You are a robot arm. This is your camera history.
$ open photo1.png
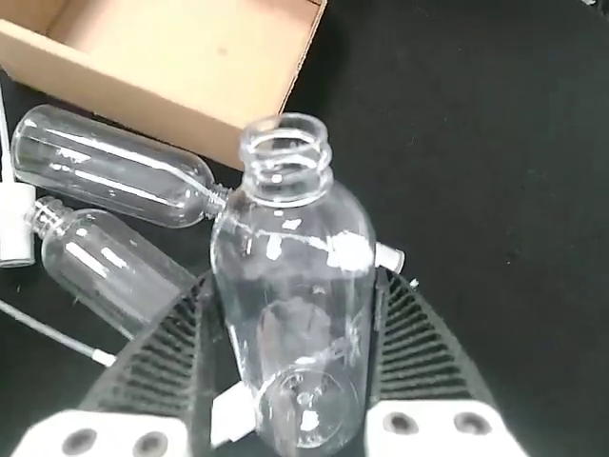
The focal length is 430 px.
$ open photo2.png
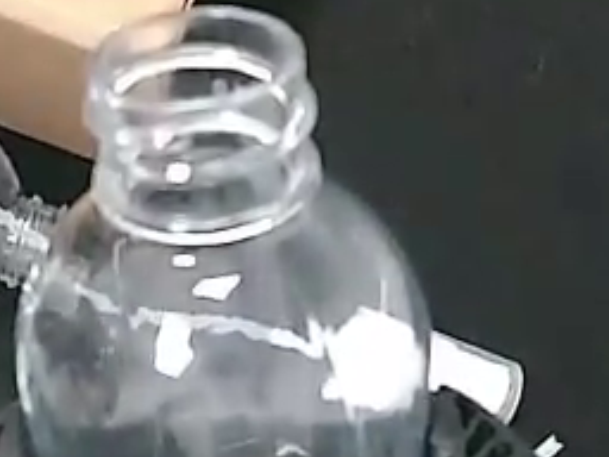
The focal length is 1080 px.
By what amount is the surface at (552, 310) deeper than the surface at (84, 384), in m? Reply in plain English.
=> The gap is 0.160 meters.
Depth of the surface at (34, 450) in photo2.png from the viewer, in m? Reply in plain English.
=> It's 0.121 meters away.
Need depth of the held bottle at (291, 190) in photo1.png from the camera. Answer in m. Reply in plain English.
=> Depth: 0.106 meters.
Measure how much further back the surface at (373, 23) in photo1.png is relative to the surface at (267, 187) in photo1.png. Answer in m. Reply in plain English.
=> 0.221 meters more distance.
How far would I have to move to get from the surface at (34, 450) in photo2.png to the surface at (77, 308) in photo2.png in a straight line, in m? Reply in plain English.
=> Estimated: 0.020 meters.
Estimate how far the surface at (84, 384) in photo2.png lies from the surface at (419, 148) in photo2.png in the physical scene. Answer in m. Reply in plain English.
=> I'd say 0.180 meters.
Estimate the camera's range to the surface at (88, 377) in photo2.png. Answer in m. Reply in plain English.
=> Somewhere near 0.112 meters.
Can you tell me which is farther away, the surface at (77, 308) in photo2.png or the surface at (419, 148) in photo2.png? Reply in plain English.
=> That would be the surface at (419, 148) in photo2.png.
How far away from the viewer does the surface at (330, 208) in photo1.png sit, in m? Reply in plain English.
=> 0.110 meters or so.
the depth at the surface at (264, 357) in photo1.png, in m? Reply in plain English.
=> Its depth is about 0.122 meters.
